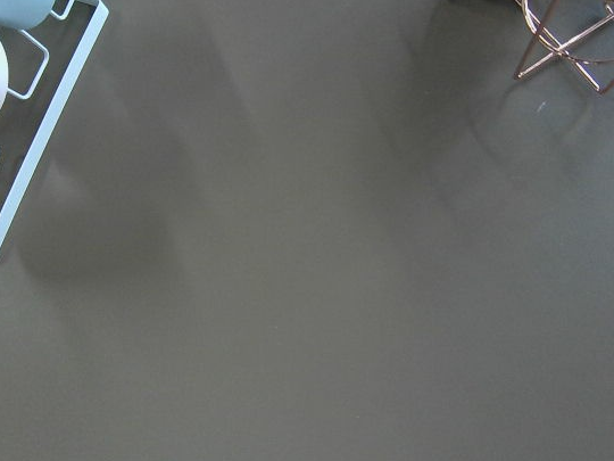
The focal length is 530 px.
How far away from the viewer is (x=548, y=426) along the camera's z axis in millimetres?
339

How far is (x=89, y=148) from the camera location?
1.369 ft

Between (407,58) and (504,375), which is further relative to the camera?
(407,58)

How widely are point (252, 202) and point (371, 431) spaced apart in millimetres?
181

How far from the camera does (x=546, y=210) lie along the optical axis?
36.8 cm

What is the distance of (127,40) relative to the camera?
43.4 cm

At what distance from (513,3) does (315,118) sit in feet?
0.570

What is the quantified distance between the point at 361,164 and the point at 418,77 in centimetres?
8.0

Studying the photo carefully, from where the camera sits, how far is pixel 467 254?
1.205 feet

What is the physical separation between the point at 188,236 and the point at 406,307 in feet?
0.547

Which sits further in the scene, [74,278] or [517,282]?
[74,278]

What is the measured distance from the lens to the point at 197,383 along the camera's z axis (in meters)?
0.369

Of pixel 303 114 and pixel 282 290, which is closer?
pixel 282 290

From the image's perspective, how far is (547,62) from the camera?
1.280ft

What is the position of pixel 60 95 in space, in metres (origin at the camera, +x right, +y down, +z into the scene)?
(-0.197, -0.108, 0.424)

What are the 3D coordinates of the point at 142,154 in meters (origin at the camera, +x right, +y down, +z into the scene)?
(-0.127, -0.059, 0.411)

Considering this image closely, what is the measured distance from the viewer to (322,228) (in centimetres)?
38.3

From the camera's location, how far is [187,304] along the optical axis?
1.252 ft

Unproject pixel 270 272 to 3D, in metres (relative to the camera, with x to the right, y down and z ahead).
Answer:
(-0.027, 0.030, 0.380)

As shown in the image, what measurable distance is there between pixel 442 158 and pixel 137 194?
23.0cm

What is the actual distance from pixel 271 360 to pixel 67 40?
310mm
